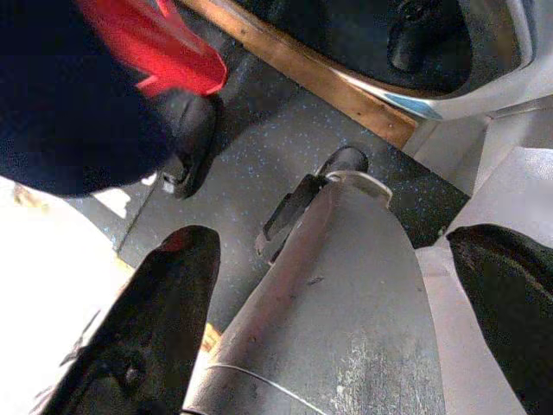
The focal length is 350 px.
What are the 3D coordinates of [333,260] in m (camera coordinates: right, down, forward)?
(0.023, 0.022, 0.141)

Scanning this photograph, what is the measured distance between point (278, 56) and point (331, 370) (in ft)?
2.01

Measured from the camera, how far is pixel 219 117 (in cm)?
63.2

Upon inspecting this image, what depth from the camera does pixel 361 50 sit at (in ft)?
1.71

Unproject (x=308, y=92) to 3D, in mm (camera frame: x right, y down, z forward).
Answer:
(54, -191, 595)

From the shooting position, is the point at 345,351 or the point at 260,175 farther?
the point at 260,175

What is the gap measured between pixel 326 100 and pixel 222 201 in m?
0.27

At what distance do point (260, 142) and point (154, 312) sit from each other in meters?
0.57

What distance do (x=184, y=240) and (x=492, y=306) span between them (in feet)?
0.26

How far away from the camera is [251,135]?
62.4cm

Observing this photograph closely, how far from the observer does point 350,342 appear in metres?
0.11

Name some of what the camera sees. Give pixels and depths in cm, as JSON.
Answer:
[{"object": "dark floor", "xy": [260, 147], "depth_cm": 62.5}]

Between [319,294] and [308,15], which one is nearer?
[319,294]

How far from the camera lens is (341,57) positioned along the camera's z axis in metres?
0.52

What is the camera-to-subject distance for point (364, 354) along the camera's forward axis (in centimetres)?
10.9

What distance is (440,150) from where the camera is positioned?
684 millimetres

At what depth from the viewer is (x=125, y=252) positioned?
0.75 meters

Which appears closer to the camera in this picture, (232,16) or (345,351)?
(345,351)
